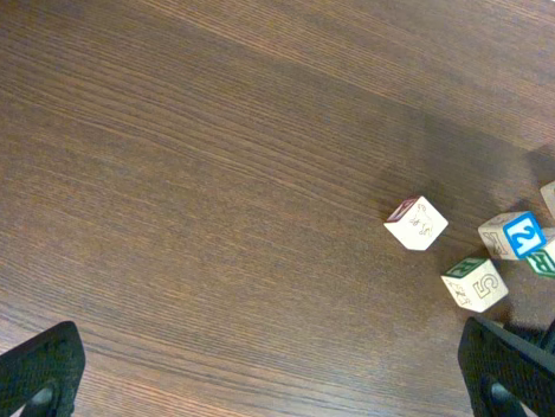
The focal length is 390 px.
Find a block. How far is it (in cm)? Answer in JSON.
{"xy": [417, 223], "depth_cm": 29.3}
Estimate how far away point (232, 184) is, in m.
0.31
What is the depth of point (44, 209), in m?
0.29
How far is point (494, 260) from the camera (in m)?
0.33
